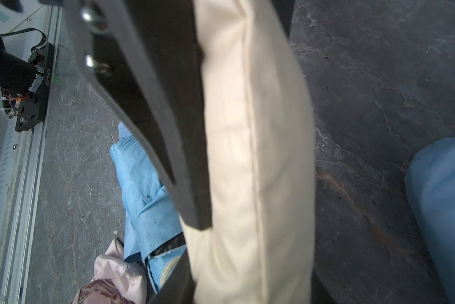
approach-axis distance from the fingertips to the blue fabric @ (441, 182): 2.7 cm.
the blue fabric @ (441, 182) left or right of hand: Right.
vertical aim offset for the blue fabric @ (441, 182), gripper frame: Up 1.8 cm.
